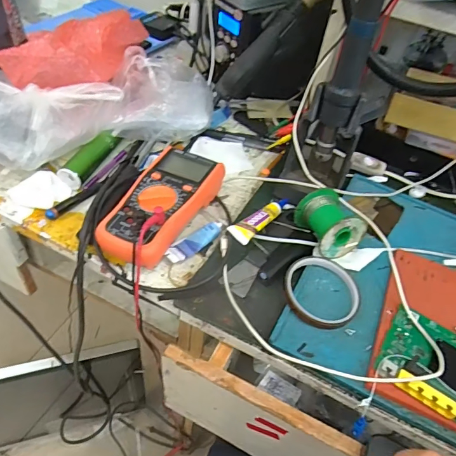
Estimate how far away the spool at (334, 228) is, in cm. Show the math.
Opposite edges: (303, 197), (354, 248)
Real span ≈ 8.9 cm
Span in pixels = √((354 − 303)² + (248 − 197)²) = 72 px
Focal length ≈ 400 px
Depth = focal length × real span / span in pixels = 400 × 8.9 / 72 = 49.4 cm
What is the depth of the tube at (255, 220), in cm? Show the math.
Opposite edges: (235, 240), (285, 200)
Real span ≈ 8.2 cm
Span in pixels = √((285 − 235)² + (240 − 200)²) = 64 px
Depth = focal length × real span / span in pixels = 400 × 8.2 / 64 = 51.2 cm
